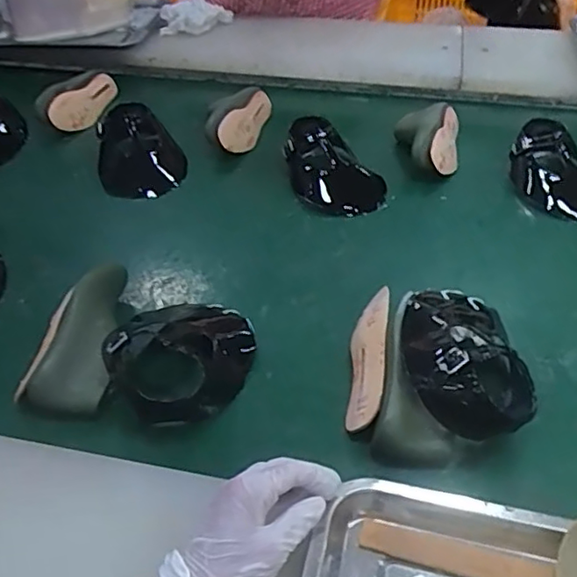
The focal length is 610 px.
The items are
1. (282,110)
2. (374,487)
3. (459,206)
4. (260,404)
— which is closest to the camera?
(374,487)

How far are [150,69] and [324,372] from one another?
891 mm

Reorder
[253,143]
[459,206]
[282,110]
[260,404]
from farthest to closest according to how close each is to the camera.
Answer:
[282,110] → [253,143] → [459,206] → [260,404]

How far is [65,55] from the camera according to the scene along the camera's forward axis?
129.0 cm

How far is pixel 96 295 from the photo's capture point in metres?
0.661

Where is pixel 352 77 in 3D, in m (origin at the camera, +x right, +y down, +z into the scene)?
(0.129, -0.427, 1.233)

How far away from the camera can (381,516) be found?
461 mm

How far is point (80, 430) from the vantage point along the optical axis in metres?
0.595

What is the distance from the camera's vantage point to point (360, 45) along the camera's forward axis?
1.265 meters

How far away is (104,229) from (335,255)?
33.5 centimetres

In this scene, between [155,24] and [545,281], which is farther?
[155,24]

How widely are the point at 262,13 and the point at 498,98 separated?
1.871ft

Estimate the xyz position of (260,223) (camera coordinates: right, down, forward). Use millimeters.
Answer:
(-41, -93, 868)

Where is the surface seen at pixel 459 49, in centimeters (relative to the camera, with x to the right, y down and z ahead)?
(33.0, -46.0, 117.4)

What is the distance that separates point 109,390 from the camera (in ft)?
2.040

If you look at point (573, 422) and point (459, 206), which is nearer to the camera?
point (573, 422)

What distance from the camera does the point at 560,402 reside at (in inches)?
23.89

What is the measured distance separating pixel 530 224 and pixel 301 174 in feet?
1.076

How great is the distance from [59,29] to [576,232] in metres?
1.095

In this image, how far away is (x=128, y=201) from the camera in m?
0.918

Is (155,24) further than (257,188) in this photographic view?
Yes

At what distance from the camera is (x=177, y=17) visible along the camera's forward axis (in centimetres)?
129.6

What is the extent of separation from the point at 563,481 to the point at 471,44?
2.982ft
